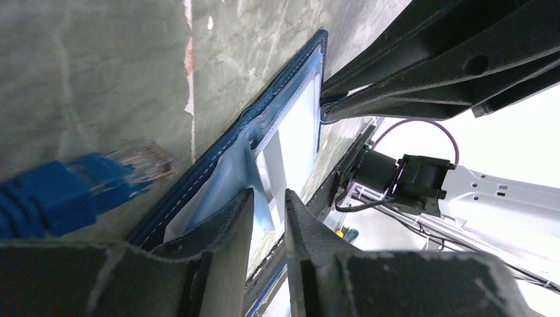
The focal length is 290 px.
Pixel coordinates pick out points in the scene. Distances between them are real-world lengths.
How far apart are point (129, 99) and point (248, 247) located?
96 millimetres

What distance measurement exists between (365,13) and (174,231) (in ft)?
0.675

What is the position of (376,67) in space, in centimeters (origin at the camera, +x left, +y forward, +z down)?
(-5.3, 15.4, -5.1)

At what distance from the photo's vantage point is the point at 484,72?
0.118m

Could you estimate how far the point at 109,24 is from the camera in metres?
0.058

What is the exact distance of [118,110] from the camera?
0.068 m

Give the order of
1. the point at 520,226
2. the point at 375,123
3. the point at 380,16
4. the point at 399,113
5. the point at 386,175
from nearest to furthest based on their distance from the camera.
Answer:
1. the point at 399,113
2. the point at 380,16
3. the point at 520,226
4. the point at 386,175
5. the point at 375,123

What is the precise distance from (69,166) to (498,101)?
199 mm

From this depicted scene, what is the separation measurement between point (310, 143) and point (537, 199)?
33.1 cm

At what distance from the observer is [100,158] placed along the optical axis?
0.066 metres

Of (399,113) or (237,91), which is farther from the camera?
(399,113)

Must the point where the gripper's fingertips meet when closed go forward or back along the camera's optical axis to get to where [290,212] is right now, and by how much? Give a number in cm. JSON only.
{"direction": "back", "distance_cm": 4.2}

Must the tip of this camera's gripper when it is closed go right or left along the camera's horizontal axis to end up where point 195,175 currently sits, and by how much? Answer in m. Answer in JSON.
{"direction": "left", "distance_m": 0.024}

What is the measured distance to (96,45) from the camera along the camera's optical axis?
0.058 meters

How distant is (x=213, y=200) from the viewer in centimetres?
11.7

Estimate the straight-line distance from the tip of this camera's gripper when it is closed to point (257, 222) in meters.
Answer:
0.037

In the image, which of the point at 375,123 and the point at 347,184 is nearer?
the point at 347,184

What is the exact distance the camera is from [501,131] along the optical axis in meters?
0.585

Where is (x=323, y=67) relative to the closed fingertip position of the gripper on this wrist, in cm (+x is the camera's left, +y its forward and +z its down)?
(-3.4, 2.9, -7.5)

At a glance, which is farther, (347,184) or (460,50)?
(347,184)

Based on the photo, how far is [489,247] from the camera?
2.362 ft

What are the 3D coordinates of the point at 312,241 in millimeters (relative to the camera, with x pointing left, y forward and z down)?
(-9, 80, 23)

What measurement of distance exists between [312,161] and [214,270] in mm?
143

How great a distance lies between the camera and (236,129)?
11.6 cm

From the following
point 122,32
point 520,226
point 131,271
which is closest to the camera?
point 131,271

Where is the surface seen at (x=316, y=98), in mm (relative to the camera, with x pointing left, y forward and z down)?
(-22, 168, -36)

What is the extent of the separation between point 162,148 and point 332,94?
0.117 m
